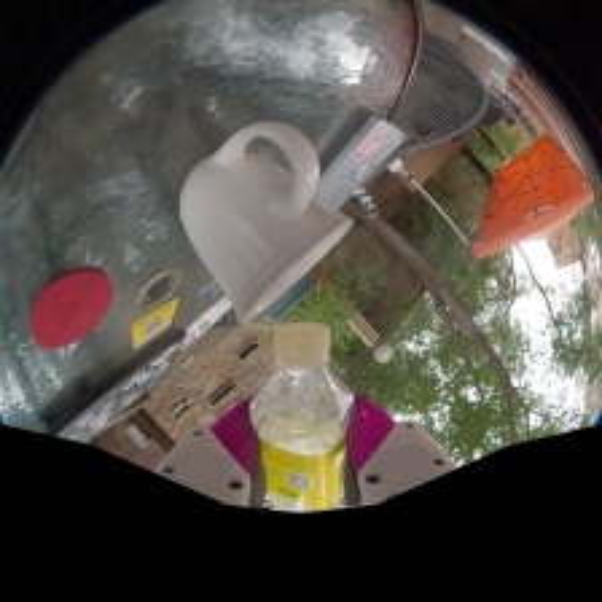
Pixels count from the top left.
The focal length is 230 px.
Along the camera's viewing axis, the surface at x=339, y=313 is 528 millimeters out.
The image puts the surface at x=146, y=151 at a depth of 92 millimeters.
The surface at x=232, y=116 is at a depth of 119 millimeters.
The distance between the lens and the surface at x=124, y=339 is 246 millimeters.
From where the picture was taken, the surface at x=227, y=227 is about 122 millimeters away.
